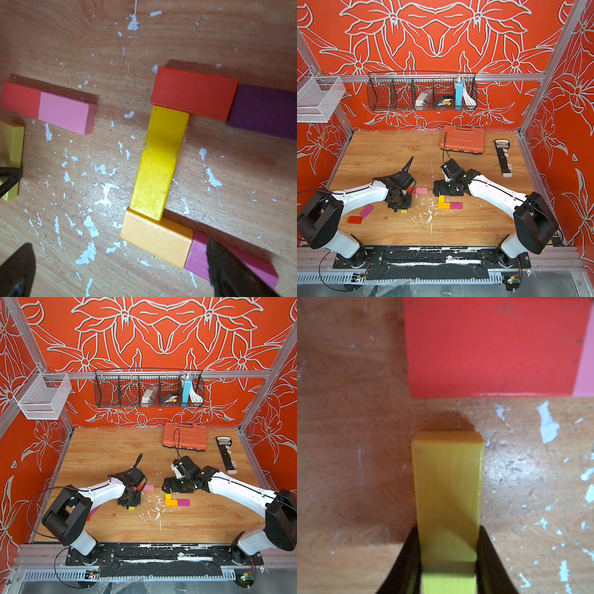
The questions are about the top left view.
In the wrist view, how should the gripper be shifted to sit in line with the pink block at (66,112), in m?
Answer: Left: 0.057 m; up: 0.029 m
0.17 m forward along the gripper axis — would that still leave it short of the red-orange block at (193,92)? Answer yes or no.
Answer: No
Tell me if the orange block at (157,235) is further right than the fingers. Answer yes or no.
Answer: Yes
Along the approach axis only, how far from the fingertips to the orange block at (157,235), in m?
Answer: 0.054 m
